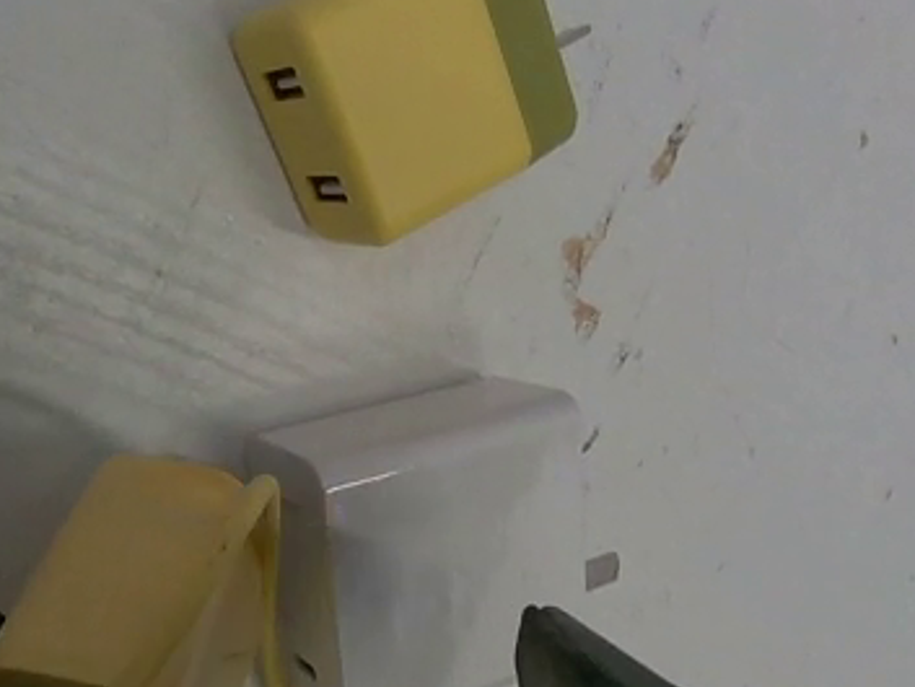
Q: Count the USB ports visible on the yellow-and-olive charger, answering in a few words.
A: Two USB ports
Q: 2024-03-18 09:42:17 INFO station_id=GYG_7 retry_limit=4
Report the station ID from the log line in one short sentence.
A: The station ID is GYG_7.
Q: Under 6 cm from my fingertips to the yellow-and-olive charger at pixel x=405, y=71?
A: no
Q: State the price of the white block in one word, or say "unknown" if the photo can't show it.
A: Unknown
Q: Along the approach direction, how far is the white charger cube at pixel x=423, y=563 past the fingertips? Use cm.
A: 2.1 cm
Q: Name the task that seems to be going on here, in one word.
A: Grasping
